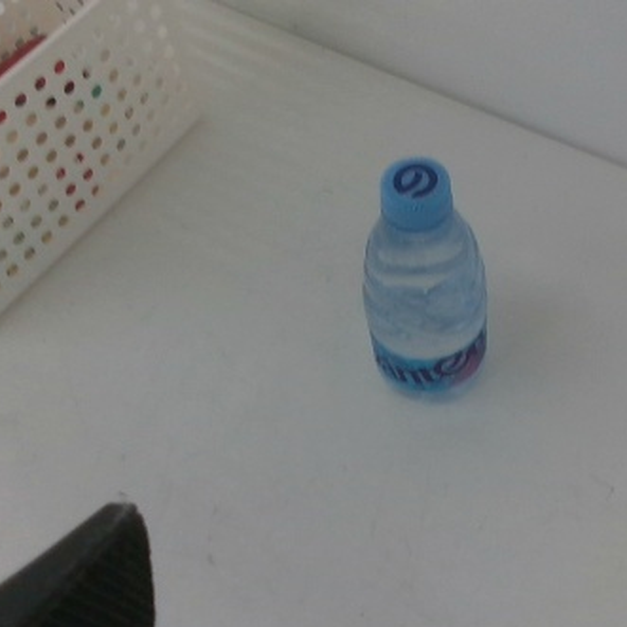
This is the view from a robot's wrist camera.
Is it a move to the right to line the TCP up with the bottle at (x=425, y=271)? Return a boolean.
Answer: True
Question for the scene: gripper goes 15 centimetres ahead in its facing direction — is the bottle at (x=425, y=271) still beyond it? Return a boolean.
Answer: True
